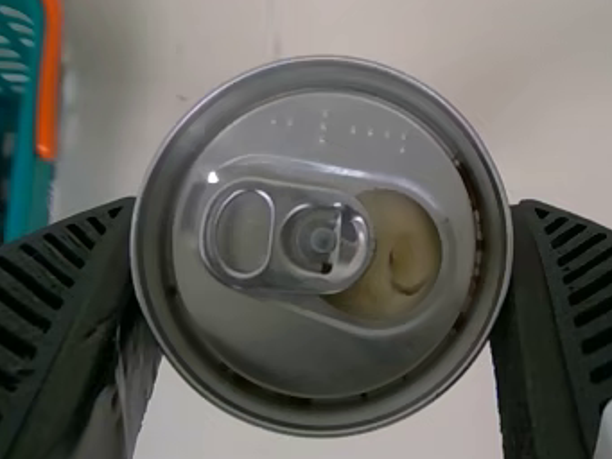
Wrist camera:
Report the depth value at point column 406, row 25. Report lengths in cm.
Approximately 43.1 cm.
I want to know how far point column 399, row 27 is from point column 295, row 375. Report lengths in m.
Approximately 0.359 m.
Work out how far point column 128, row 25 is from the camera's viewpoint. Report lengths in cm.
Approximately 42.9 cm.
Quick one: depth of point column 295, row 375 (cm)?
Approximately 10.9 cm.
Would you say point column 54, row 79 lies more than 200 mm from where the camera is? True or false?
True.
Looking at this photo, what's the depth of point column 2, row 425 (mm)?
Approximately 81 mm.
